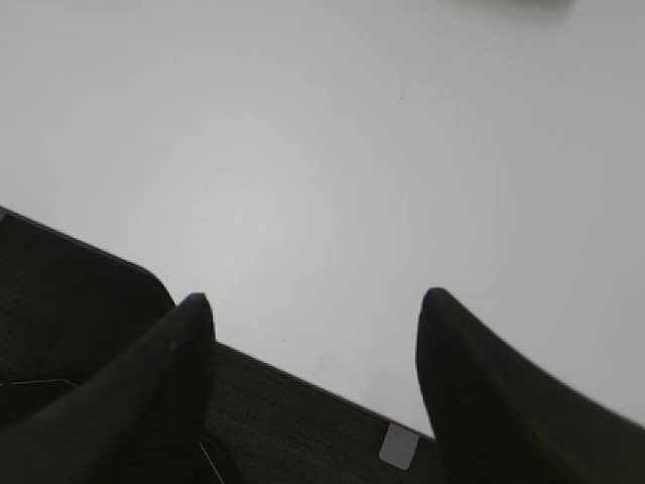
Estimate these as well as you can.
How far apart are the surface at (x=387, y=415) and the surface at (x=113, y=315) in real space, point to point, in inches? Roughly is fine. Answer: 32 inches.
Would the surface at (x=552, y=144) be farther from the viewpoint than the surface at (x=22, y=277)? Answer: No.
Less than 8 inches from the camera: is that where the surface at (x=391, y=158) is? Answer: No.
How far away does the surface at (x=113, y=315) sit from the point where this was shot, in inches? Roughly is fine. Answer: 38 inches.
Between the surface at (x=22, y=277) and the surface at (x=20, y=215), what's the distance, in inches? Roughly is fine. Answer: 30 inches.
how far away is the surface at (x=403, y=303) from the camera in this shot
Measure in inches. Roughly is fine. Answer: 13 inches.
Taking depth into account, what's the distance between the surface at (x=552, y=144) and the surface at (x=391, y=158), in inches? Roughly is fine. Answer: 5 inches.
